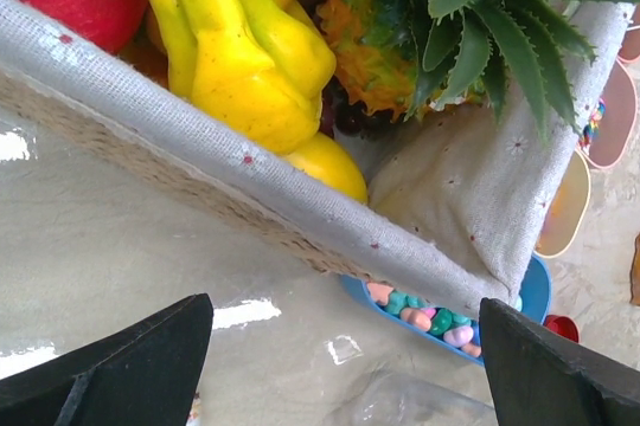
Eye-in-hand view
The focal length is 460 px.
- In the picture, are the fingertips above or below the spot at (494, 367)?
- Above
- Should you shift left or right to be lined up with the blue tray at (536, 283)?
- Right
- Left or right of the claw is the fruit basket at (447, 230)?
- Right
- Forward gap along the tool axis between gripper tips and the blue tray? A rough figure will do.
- 152 mm
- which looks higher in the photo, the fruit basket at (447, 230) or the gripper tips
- The fruit basket at (447, 230)
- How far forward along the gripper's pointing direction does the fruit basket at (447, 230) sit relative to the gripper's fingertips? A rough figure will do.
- 57 mm
